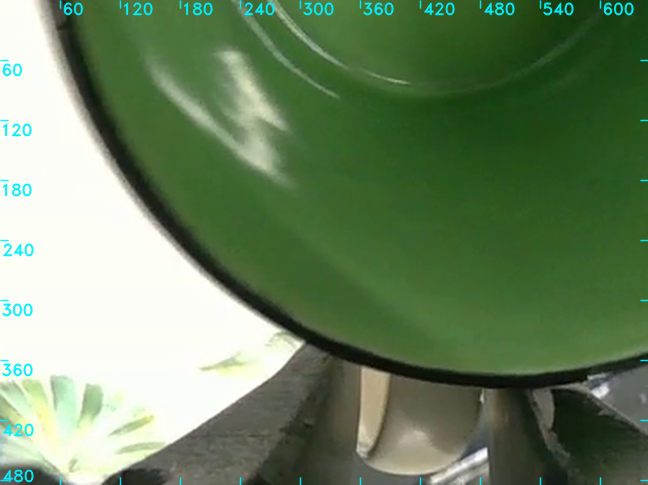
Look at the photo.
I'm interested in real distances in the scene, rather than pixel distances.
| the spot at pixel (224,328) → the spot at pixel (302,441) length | 145 mm |
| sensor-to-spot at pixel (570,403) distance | 95 mm |
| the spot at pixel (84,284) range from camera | 224 mm |
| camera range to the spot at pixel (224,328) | 231 mm |
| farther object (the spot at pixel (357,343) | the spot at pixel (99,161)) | The spot at pixel (99,161) |
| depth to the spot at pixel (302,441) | 88 mm |
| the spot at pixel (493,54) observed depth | 122 mm |
